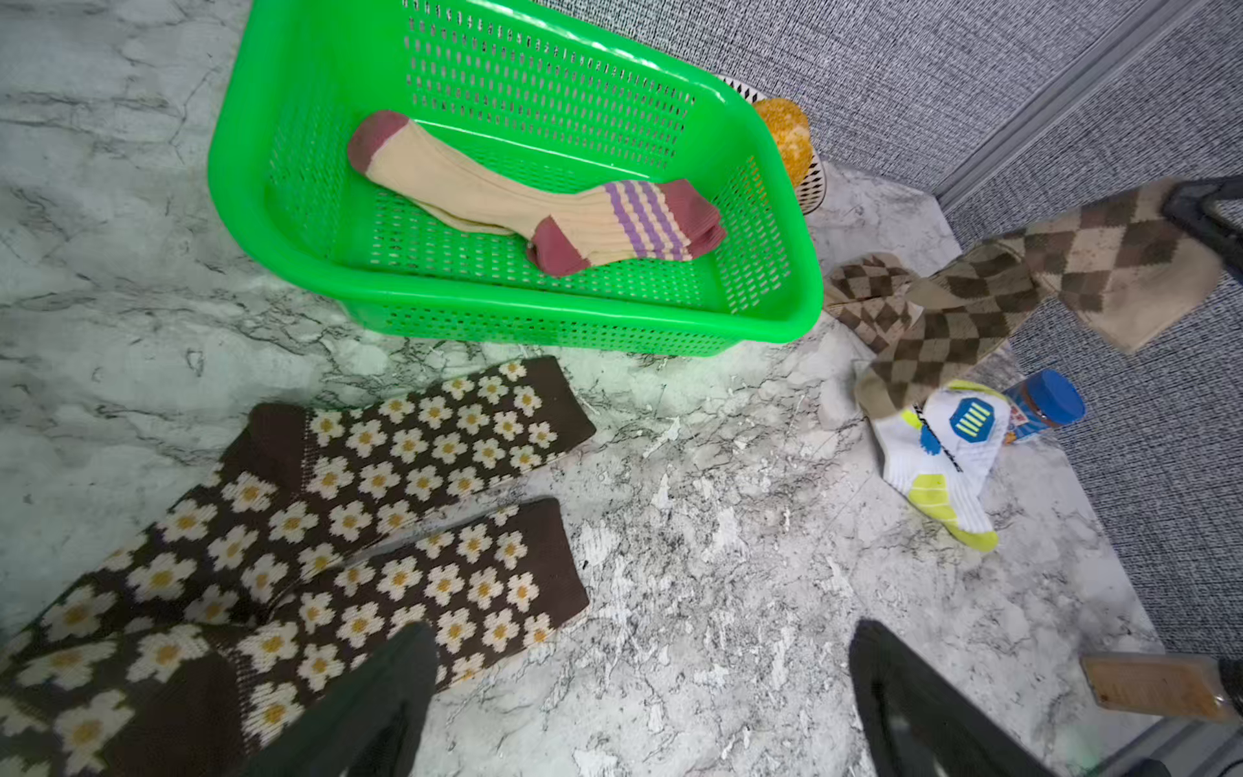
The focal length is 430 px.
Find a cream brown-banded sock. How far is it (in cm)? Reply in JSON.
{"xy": [623, 219], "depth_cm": 38.9}
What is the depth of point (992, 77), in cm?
61.9
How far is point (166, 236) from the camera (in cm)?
26.0
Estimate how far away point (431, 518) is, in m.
0.259
